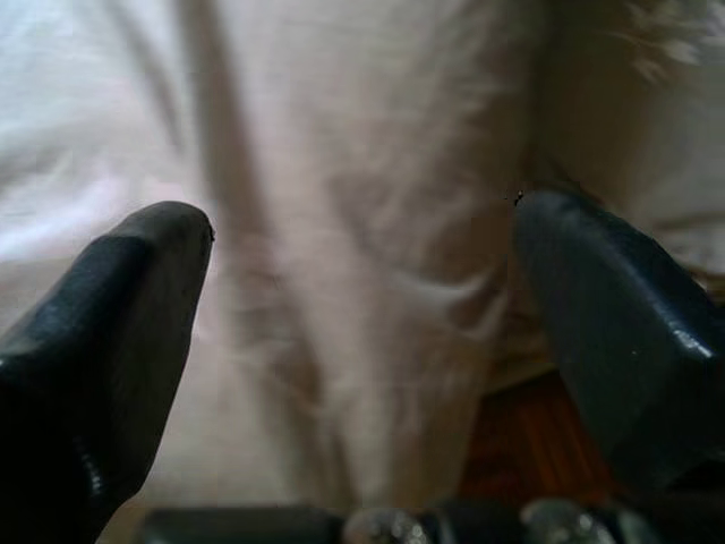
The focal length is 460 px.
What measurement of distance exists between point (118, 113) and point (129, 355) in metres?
0.150

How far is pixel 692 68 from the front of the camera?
0.304m

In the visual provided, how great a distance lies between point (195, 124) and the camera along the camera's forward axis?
0.172 meters

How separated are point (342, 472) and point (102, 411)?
0.356 ft

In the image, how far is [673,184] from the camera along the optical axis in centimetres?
28.9

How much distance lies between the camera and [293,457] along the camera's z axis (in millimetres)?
147

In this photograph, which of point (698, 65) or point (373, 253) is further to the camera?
point (698, 65)

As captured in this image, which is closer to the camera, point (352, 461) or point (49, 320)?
point (49, 320)

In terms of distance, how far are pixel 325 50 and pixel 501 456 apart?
0.826 metres

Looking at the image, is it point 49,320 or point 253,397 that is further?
point 253,397

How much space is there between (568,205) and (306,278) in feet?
0.320

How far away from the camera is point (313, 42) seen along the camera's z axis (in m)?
0.178

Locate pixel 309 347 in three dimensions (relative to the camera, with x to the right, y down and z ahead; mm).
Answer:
(-18, 27, 156)

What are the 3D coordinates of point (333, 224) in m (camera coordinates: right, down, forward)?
(-0.011, -0.015, 0.165)

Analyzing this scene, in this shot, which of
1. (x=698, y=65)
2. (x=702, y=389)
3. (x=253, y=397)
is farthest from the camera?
(x=698, y=65)

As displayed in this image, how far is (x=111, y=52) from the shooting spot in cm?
18.3

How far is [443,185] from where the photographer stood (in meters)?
0.175

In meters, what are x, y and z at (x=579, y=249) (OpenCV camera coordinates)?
(0.036, -0.003, 0.076)

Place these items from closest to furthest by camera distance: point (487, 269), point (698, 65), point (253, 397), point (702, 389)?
point (702, 389), point (253, 397), point (487, 269), point (698, 65)

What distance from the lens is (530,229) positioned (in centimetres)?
9.5

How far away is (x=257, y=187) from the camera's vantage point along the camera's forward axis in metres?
0.167

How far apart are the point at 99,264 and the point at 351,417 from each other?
4.29 inches
